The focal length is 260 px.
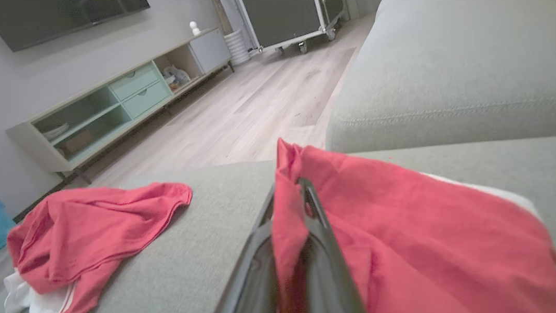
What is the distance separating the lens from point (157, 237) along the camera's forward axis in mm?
326

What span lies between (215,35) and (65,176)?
1.846 meters

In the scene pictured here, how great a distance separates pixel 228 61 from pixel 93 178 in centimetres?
174.7

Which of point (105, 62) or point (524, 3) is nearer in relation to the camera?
point (524, 3)

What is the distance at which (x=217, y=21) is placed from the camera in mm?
3204

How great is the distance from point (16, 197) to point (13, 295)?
1.844m

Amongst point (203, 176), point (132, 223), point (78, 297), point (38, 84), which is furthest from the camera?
point (38, 84)

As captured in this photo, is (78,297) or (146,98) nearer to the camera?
(78,297)

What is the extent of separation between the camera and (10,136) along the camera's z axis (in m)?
1.603

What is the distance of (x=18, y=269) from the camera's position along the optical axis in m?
0.285

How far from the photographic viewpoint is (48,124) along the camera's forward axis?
67.78 inches

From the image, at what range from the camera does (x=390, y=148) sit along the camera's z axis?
1.484 ft

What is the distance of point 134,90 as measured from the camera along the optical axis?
6.477ft

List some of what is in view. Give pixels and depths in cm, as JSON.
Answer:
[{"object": "low cabinet", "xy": [108, 110], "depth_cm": 183.6}]

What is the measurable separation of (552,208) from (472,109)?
0.832 ft

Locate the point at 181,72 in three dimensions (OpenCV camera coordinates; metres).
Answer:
(-0.934, -0.808, 2.556)

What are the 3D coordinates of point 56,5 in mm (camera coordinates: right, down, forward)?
(-1529, -1043, 1798)

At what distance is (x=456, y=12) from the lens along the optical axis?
69.7 cm
